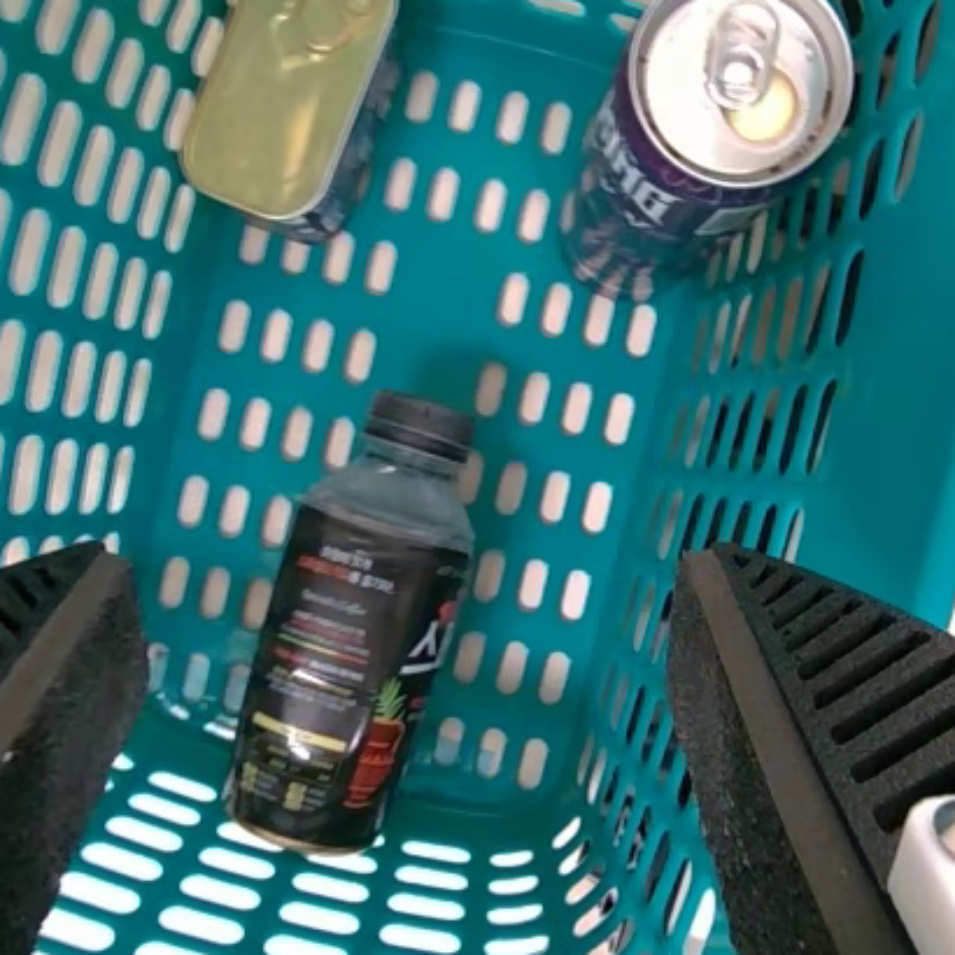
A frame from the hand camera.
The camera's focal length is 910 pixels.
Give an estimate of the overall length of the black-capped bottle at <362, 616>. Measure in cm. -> 16.0
